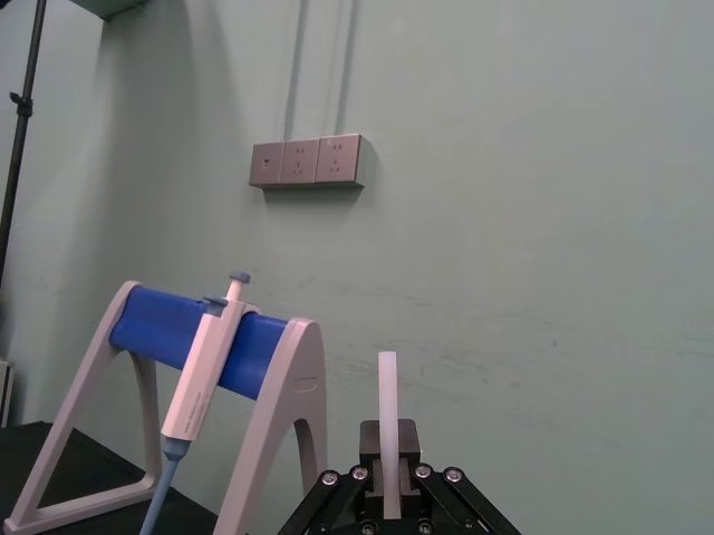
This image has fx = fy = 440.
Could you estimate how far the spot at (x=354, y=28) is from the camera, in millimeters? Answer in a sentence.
The depth of the spot at (x=354, y=28) is 846 mm.
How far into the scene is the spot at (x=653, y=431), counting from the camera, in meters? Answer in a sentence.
The spot at (x=653, y=431) is at a depth of 0.540 m.
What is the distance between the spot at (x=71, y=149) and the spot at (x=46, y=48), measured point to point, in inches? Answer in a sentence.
The spot at (x=46, y=48) lies at a distance from the spot at (x=71, y=149) of about 19.5 in.
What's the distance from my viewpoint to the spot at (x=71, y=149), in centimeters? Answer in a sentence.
Looking through the camera, the spot at (x=71, y=149) is about 140.2 cm away.
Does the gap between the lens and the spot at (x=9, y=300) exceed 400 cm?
Nope
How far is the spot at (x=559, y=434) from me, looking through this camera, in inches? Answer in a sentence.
The camera sees the spot at (x=559, y=434) at a depth of 23.4 in.
